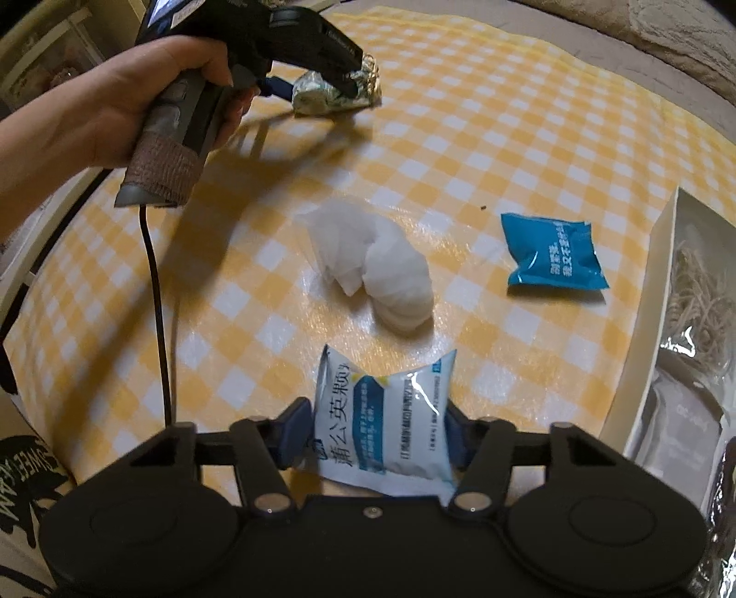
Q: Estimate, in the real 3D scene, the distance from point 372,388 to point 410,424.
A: They're about 2 cm apart.
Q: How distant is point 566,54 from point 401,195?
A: It comes to 40 cm.
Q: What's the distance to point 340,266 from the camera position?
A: It's about 17 cm away.
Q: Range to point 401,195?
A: Maybe 23 cm.
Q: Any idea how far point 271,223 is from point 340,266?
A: Somewhere around 9 cm.
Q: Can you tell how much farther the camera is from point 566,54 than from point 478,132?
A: Approximately 6 cm.
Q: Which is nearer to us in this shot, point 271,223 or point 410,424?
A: That's point 410,424.
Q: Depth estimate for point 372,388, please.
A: Close to 13 cm.
